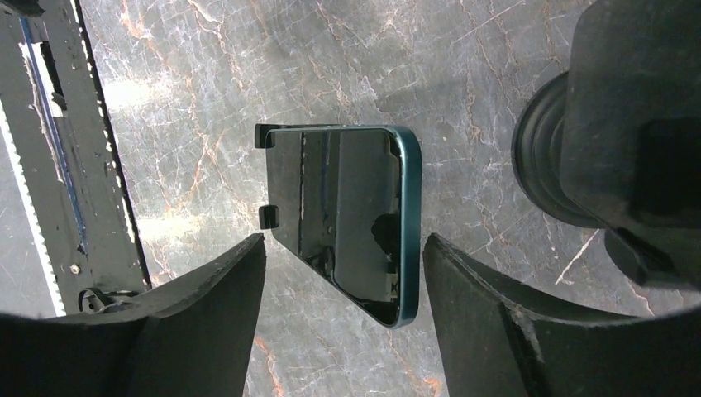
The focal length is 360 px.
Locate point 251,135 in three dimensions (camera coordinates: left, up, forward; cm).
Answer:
(8.3, 5.5, 30.4)

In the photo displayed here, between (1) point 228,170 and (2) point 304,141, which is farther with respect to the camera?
(1) point 228,170

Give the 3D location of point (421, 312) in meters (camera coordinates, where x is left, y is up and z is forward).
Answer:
(-0.061, -0.094, 0.298)

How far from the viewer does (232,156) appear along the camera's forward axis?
1.023ft

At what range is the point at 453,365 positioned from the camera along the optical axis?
109 mm

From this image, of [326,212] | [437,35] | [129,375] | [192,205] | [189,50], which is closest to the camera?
[129,375]

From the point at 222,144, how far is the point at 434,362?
0.861ft

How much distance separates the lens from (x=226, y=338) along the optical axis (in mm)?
100

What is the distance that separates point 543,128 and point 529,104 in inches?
0.81

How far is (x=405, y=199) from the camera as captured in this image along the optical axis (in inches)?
4.33

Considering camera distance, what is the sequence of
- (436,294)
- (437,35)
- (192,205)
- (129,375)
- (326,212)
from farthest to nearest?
(192,205), (437,35), (326,212), (436,294), (129,375)

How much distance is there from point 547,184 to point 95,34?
1.314 feet

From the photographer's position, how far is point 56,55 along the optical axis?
335 mm

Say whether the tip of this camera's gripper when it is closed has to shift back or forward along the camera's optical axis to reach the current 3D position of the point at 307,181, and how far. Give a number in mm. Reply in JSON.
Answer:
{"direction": "forward", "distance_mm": 28}

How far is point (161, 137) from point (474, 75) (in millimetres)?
272

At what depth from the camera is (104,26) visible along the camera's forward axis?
31.8cm

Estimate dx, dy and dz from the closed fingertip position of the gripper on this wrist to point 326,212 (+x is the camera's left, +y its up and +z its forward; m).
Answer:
(0.009, 0.011, 0.010)

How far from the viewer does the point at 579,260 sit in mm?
262

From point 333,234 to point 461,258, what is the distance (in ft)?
0.196

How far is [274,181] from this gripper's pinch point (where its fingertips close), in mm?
98

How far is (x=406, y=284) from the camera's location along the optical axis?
11.6 centimetres

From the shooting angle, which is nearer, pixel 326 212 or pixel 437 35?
pixel 326 212

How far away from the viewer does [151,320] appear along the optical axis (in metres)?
0.063

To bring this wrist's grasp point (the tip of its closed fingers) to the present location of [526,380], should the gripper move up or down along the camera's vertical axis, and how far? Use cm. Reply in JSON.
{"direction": "down", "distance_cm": 1.7}

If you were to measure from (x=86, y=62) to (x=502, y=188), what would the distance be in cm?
38.3

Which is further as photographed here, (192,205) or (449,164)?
(192,205)

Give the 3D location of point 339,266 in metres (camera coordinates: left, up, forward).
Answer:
(0.004, -0.028, 0.152)
